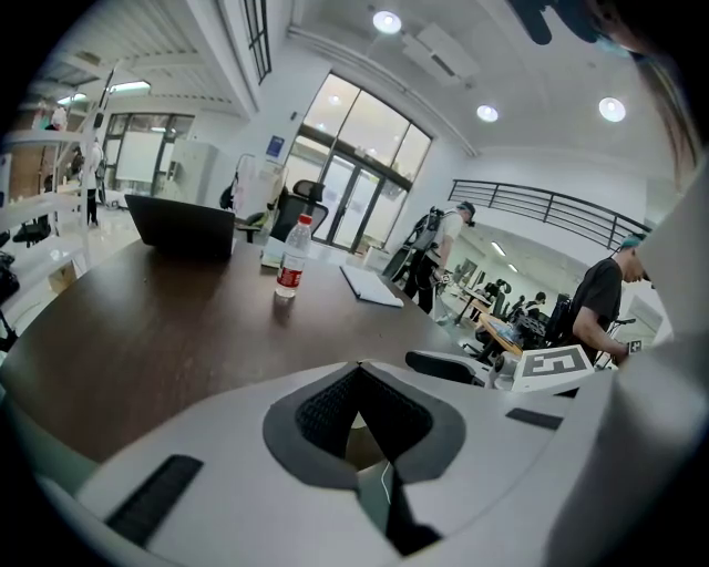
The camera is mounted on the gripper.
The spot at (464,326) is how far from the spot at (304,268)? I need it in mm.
Somewhere around 3789 millimeters.
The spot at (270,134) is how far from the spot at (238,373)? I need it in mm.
Somewhere around 4245 millimeters.
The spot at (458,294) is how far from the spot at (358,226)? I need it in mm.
Somewhere around 3406 millimeters.
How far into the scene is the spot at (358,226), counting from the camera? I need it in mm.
Its depth is about 4513 millimeters.
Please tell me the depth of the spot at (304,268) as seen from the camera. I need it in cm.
I'd estimate 67.0 centimeters.
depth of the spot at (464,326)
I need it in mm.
Estimated at 3240 millimeters.
